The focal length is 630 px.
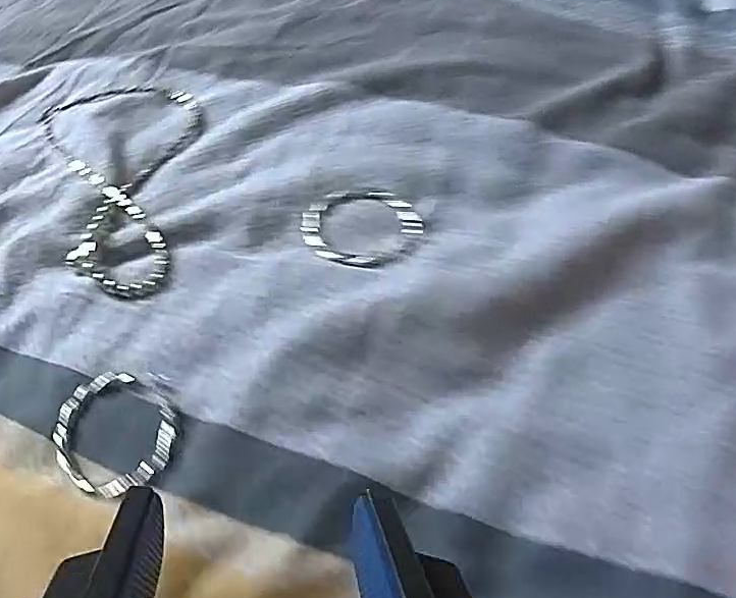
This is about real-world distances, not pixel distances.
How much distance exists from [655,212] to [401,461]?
15.2cm

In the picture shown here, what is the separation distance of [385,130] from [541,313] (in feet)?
0.364

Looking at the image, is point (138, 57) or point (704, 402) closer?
point (704, 402)

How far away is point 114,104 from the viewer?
28.8 cm

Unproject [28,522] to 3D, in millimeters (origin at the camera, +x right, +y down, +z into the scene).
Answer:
(-93, 62, 148)

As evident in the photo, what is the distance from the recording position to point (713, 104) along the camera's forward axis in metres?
0.296

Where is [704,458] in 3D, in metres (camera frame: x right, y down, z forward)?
(0.104, 0.045, 0.167)

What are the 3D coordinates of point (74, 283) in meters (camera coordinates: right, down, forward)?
(-0.105, -0.007, 0.209)

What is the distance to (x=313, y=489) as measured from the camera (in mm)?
160

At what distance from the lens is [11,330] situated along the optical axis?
19.7cm

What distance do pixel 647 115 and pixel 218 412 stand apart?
247mm

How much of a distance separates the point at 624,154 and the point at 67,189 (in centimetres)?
24.4

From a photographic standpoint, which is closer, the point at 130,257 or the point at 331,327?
the point at 331,327

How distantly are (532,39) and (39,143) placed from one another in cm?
27.2

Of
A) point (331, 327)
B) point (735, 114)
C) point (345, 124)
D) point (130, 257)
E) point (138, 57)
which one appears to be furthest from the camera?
point (138, 57)

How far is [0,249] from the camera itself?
0.224m

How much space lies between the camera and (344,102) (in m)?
0.281

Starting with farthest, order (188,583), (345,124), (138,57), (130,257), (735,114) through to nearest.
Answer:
(138,57)
(735,114)
(345,124)
(130,257)
(188,583)

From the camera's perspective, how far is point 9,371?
0.607ft

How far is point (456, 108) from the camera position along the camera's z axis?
10.96 inches

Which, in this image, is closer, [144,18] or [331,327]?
[331,327]

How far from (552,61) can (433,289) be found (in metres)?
0.183

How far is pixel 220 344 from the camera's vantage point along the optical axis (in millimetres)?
190
